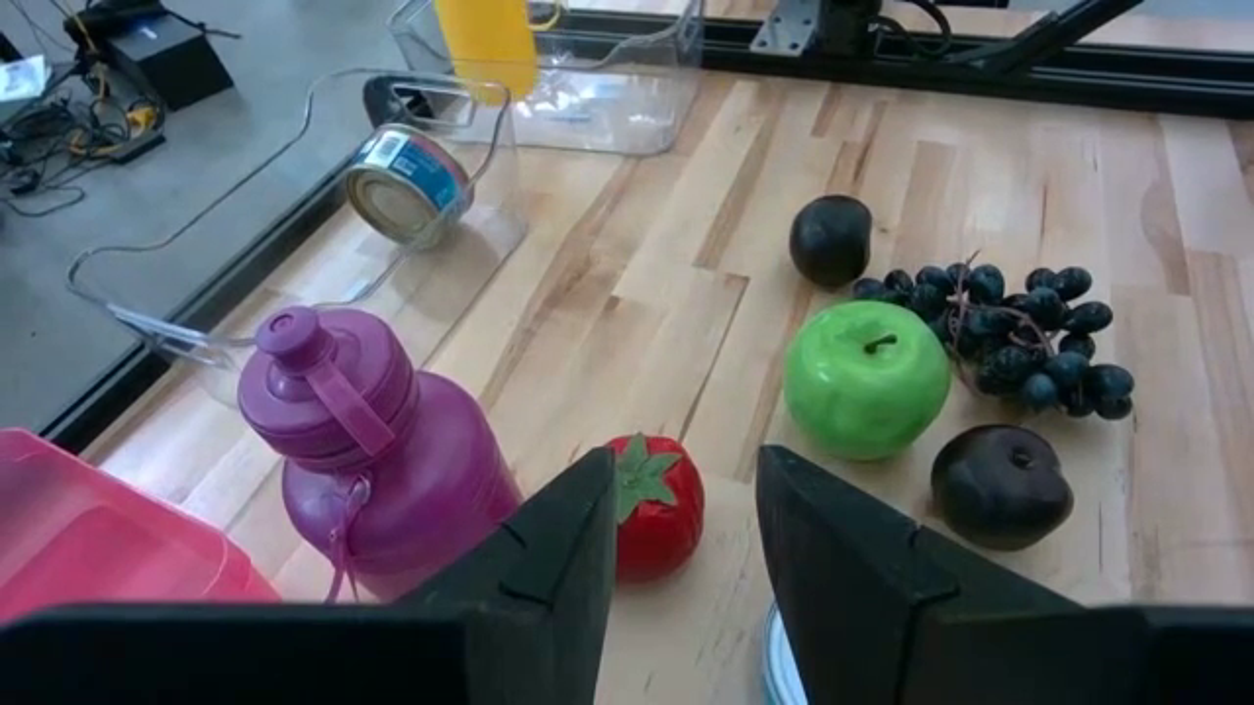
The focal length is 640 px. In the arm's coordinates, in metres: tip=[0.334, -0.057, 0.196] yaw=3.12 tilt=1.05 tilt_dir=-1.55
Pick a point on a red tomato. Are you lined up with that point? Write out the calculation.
Red tomato: pixel (651, 508)
Going straight down, the gripper lands: below the picture
Error right in the picture ≈ -0.016 m
Error up in the picture ≈ 0.071 m
Picture right, in the arm's axes = (cos(yaw), sin(yaw)) = (cos(3.12), sin(3.12)) = (-1.000, 0.022)
Picture up, in the arm's axes = (-sin(yaw), cos(yaw)) = (-0.022, -1.000)
Move = error right × picture right + error up × picture up = -0.016 × (-1.000, 0.022) + 0.071 × (-0.022, -1.000) = (0.014, -0.071) m
Goal = tip + move = (0.334, -0.057) + (0.014, -0.071) = (0.348, -0.128) m
Distance to move = √(0.014² + (-0.071)²) = 0.072 m
Lined up (within 0.02 m)? 0.072 ≥ 0.02, so no
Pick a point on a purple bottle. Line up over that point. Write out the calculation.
Purple bottle: pixel (375, 461)
Going straight down, the gripper lands: below the picture
Error right in the picture ≈ -0.091 m
Error up in the picture ≈ 0.040 m
Picture right, in the arm's axes = (cos(yaw), sin(yaw)) = (cos(3.12), sin(3.12)) = (-1.000, 0.022)
Picture up, in the arm's axes = (-sin(yaw), cos(yaw)) = (-0.022, -1.000)
Move = error right × picture right + error up × picture up = -0.091 × (-1.000, 0.022) + 0.040 × (-0.022, -1.000) = (0.090, -0.042) m
Goal = tip + move = (0.334, -0.057) + (0.090, -0.042) = (0.424, -0.099) m
Distance to move = √(0.090² + (-0.042)²) = 0.099 m
Lined up to begin with (within 0.02 m)? 0.099 ≥ 0.02, so no
